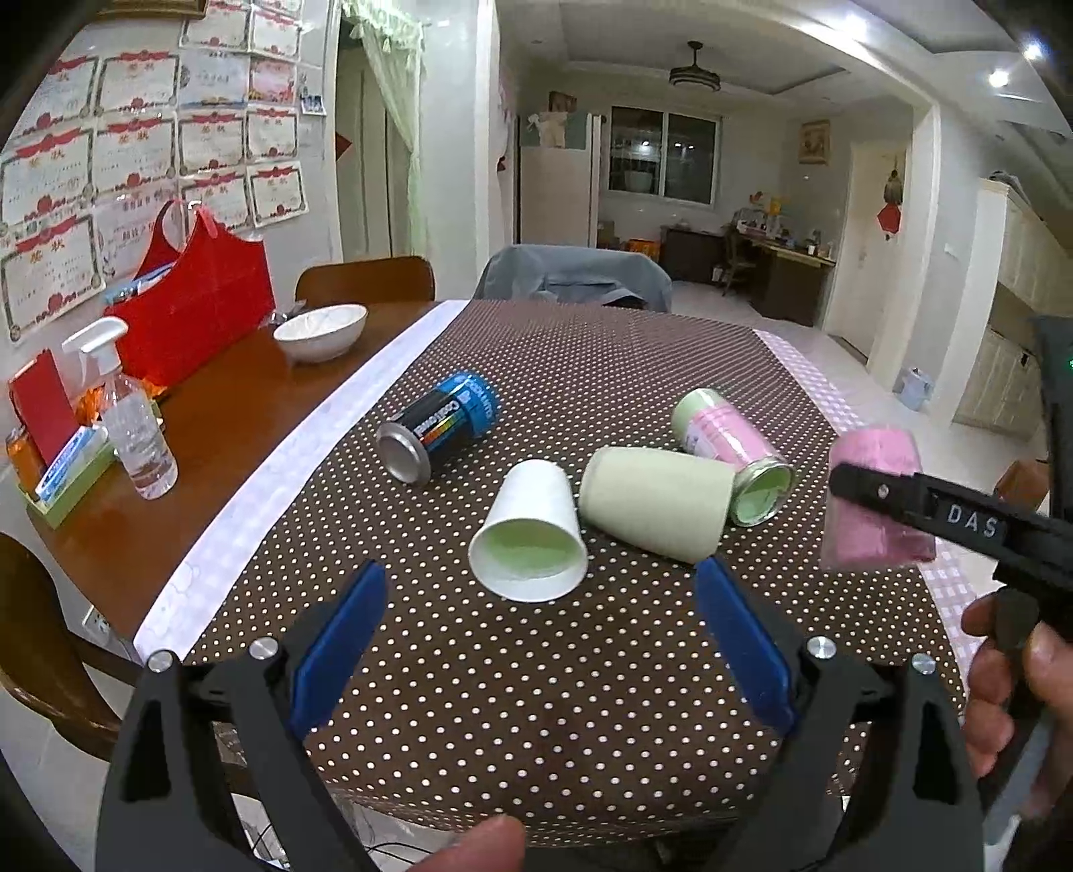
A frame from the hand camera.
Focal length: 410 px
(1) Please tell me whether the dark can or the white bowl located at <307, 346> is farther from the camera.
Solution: The white bowl.
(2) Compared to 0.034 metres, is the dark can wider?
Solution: Yes.
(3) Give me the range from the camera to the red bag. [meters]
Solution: 0.621 metres.
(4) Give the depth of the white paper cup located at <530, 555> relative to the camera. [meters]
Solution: 0.271 metres.
